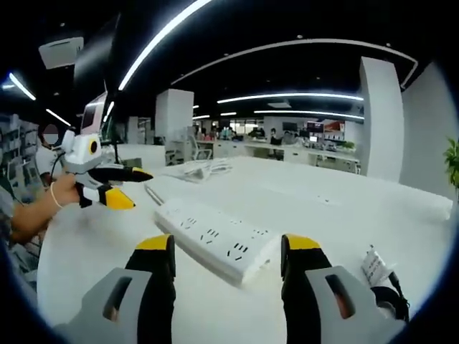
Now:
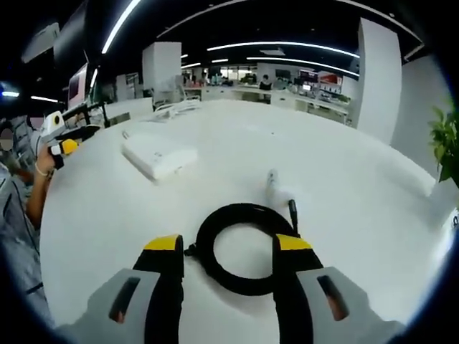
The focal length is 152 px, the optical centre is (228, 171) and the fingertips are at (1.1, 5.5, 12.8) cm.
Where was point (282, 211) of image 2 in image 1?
[384, 282]
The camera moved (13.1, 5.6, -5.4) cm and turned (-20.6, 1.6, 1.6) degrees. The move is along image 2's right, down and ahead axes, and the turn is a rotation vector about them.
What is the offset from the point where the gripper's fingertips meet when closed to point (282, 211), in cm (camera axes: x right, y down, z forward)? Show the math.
Match in image 1: (384, 282)
Lens distortion: too large to triangulate
Estimated depth ≈ 17.0 cm
Right of the camera ≈ 6.5 cm
Down from the camera ≈ 4.8 cm
From the fingertips = (right, down, depth) - fingertips = (6.5, 4.8, 17.0) - (1.1, 5.5, 12.8) = (5.4, -0.7, 4.2) cm
Between the fingers? no
